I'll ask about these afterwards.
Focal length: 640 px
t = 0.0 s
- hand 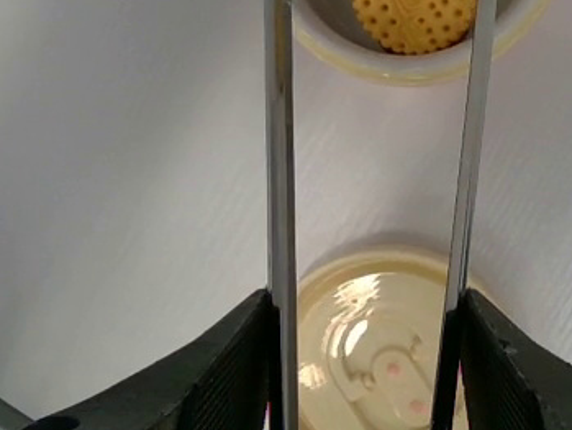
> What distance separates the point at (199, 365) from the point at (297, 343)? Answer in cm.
20.5
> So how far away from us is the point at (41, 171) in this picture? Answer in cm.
33.0
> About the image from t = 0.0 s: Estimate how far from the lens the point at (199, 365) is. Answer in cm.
9.9
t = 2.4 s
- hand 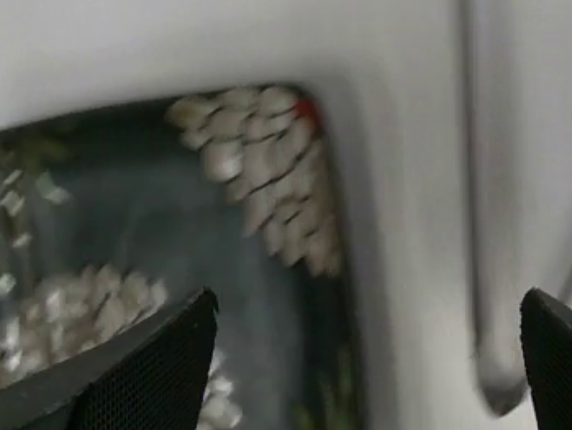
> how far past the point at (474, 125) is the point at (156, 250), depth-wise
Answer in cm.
5.7
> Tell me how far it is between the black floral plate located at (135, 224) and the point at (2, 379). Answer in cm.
10.3
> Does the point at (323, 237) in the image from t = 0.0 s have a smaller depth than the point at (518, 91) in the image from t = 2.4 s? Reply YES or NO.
NO.
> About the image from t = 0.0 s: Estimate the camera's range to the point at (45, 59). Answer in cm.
32.1
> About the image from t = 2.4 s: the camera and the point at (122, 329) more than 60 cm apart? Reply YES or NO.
NO.
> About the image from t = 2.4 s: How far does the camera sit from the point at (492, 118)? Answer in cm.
24.2
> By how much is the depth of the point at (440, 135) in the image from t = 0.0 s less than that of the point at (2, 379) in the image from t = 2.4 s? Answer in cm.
5.4
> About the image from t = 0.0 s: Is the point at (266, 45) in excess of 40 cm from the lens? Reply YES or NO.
NO.
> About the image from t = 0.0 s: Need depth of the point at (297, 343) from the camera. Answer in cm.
30.0
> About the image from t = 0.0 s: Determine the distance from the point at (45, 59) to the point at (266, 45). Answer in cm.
10.9
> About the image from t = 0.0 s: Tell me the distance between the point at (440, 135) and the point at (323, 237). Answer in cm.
7.0
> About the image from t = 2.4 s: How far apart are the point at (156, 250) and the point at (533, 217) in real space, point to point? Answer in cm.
16.7
